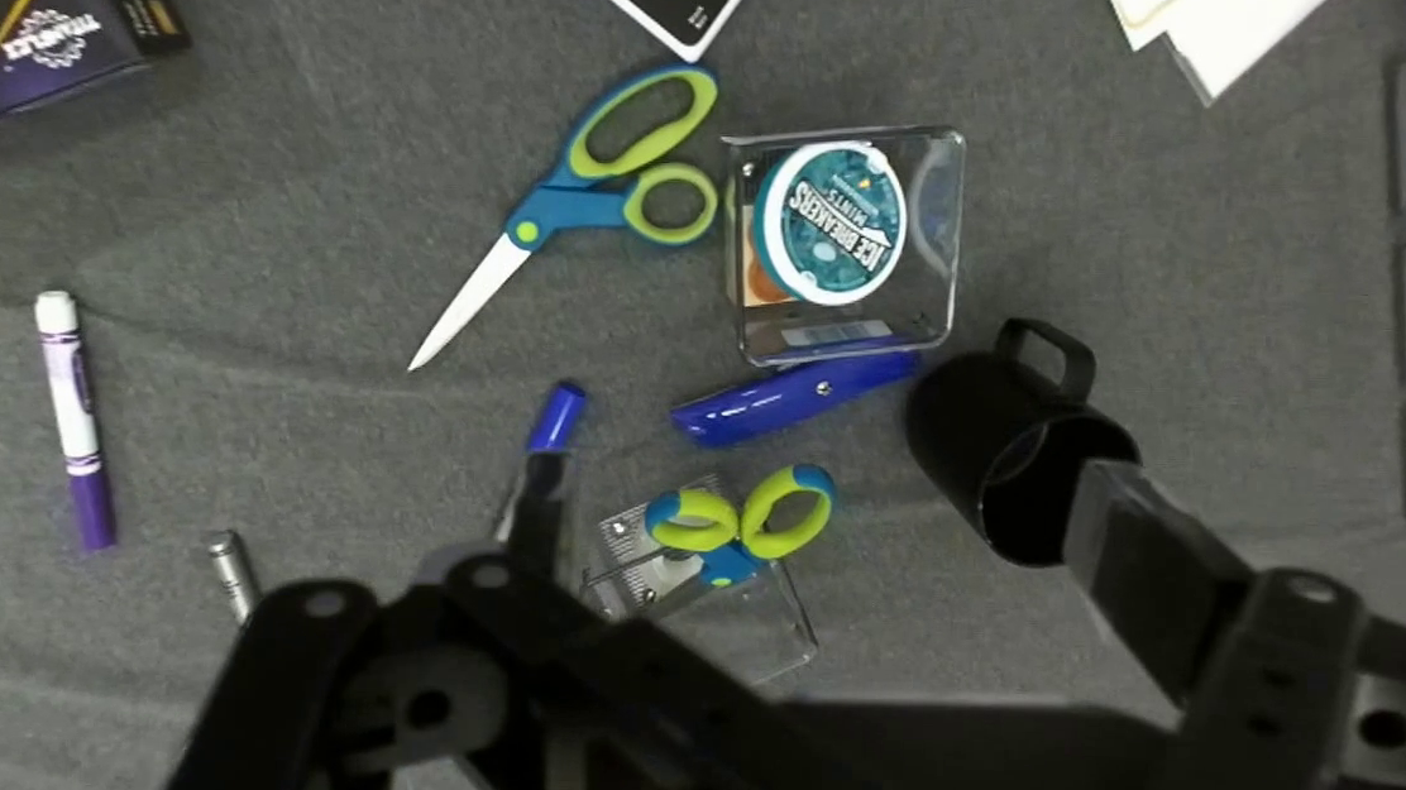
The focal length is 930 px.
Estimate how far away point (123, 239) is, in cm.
43.9
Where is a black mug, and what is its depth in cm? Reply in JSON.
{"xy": [1005, 427], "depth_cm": 44.0}
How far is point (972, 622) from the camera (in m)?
0.604
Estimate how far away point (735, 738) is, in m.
0.081
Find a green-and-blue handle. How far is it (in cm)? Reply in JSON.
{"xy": [562, 206], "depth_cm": 45.2}
